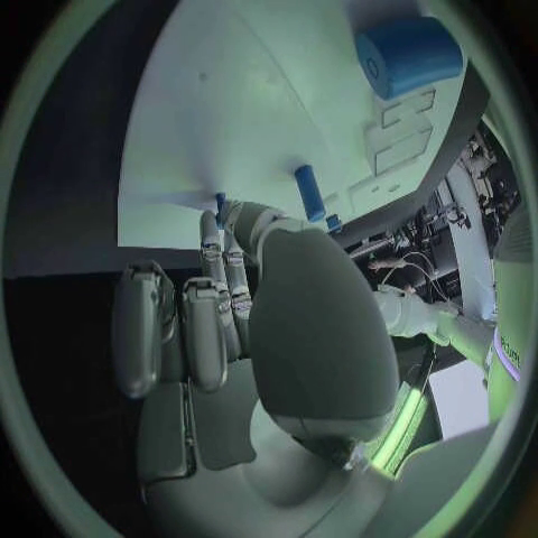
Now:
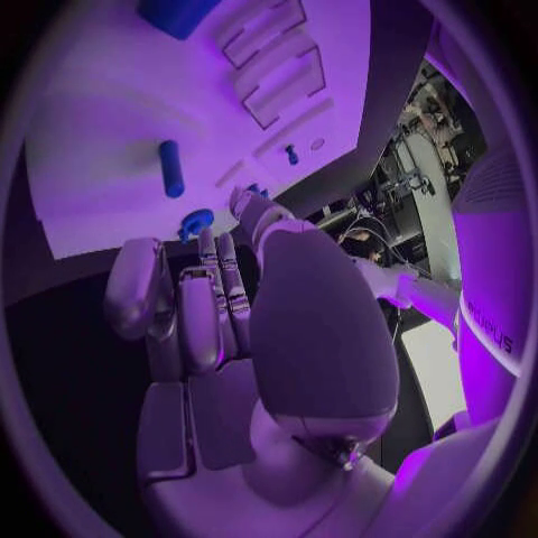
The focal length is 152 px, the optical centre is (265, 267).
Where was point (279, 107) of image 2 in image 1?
[391, 161]
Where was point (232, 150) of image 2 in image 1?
[336, 183]
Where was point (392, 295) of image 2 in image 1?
[433, 331]
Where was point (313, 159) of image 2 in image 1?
[384, 198]
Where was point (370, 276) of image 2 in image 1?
[415, 310]
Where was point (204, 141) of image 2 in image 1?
[323, 171]
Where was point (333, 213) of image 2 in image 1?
[371, 242]
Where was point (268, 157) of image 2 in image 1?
[358, 194]
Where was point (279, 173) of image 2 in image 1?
[357, 206]
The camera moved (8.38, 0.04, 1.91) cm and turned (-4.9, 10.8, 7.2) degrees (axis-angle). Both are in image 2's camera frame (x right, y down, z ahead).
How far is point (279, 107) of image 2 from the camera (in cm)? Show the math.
In image 1: (391, 161)
Lens distortion: too large to triangulate
Estimated depth ≈ 10.4 cm
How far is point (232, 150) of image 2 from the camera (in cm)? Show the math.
In image 1: (336, 183)
Lens distortion: too large to triangulate
Estimated depth ≈ 15.3 cm
